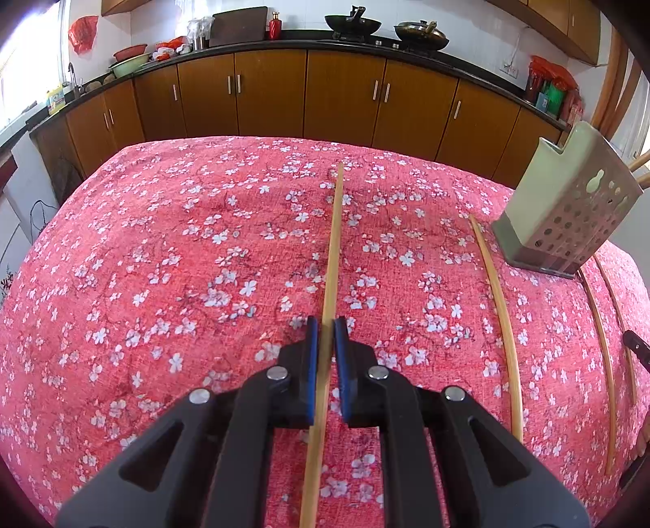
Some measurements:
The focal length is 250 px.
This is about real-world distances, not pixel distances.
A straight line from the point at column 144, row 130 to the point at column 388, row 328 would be 195 cm long.
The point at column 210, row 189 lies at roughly 20 cm from the camera.
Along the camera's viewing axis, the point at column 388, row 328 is 13 cm out.
